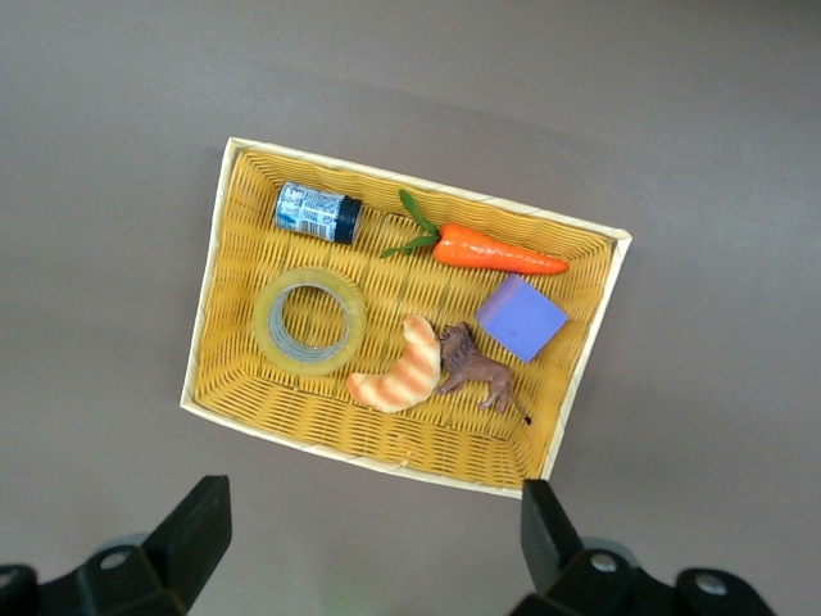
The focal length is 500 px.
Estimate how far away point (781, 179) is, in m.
0.517
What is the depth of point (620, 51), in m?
0.499
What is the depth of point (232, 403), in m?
0.526
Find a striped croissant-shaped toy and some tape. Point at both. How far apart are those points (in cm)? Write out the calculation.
Striped croissant-shaped toy: at (391, 392), depth ≈ 52.6 cm
Tape: at (303, 359), depth ≈ 50.7 cm
Gap in the image plane ≈ 9.6 cm
Depth gap = 52.6 - 50.7 = 1.9 cm
Straight-line distance = √(gap in the image plane² + depth gap²) = √(9.6² + 1.9²) = 9.8 cm
